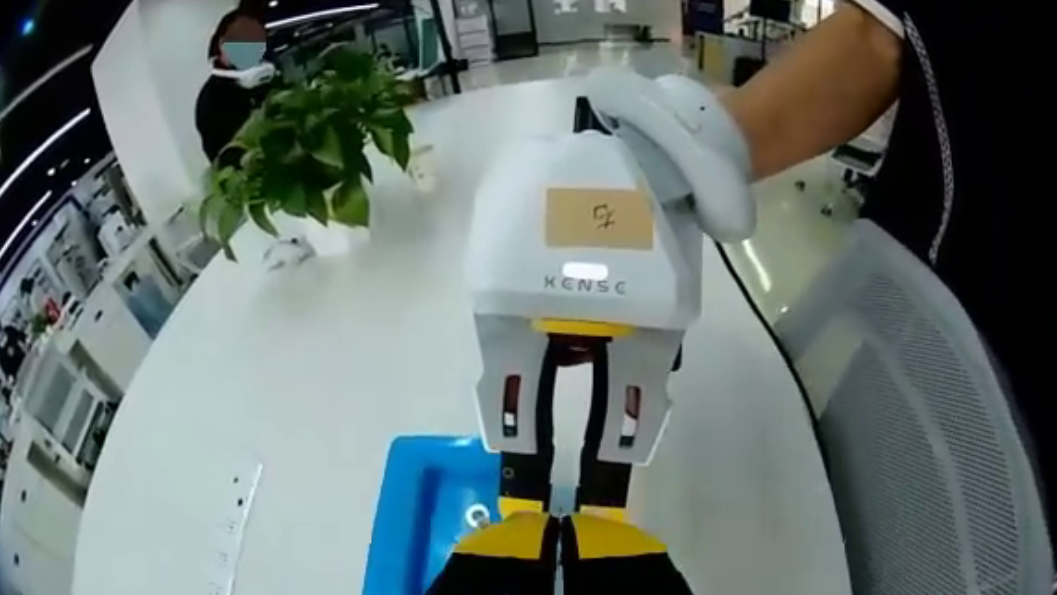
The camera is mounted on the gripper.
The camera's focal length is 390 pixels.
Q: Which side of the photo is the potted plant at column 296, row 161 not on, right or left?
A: right
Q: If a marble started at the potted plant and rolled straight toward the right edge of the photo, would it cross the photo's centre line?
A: yes
